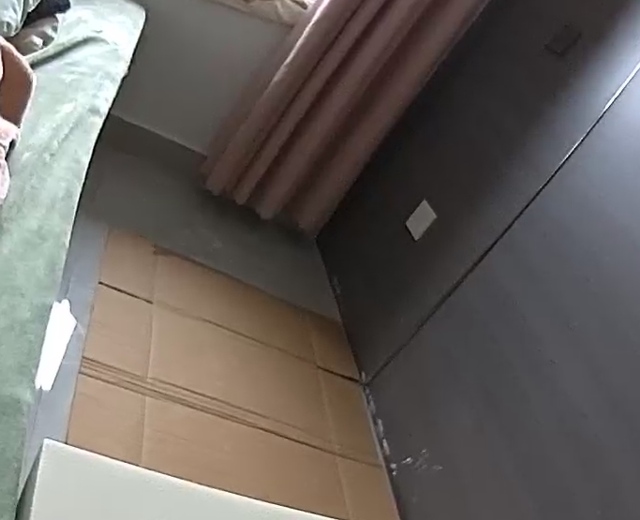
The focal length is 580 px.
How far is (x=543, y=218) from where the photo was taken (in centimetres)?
112.4

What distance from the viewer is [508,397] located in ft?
3.313

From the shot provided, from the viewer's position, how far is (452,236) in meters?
1.351

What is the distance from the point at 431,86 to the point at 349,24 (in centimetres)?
37.2

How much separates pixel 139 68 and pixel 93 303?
2.642 feet

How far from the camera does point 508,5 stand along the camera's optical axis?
1.530 m

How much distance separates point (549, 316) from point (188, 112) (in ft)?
3.801

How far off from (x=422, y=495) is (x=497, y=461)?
0.623 ft

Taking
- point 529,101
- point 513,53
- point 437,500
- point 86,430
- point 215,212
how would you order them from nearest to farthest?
point 86,430 → point 437,500 → point 529,101 → point 513,53 → point 215,212

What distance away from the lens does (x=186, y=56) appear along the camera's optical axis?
155.8 centimetres

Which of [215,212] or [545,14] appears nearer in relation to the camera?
[545,14]

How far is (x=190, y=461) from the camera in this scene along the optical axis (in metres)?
0.899

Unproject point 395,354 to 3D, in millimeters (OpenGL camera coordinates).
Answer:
(180, -217, -1338)

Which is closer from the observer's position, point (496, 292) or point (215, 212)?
point (496, 292)

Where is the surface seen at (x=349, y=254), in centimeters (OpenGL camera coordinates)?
(8.9, 1.8, -171.5)

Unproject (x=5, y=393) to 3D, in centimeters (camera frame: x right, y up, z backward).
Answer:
(-17.7, -7.1, -28.5)

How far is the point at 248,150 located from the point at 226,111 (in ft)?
0.589

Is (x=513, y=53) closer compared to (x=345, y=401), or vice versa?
(x=345, y=401)

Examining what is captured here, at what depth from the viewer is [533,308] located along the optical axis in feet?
3.446

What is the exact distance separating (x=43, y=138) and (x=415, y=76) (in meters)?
1.254

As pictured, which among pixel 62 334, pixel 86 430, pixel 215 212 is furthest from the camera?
pixel 215 212

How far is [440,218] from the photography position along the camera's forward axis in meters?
1.417

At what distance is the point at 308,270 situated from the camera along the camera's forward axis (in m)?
1.733
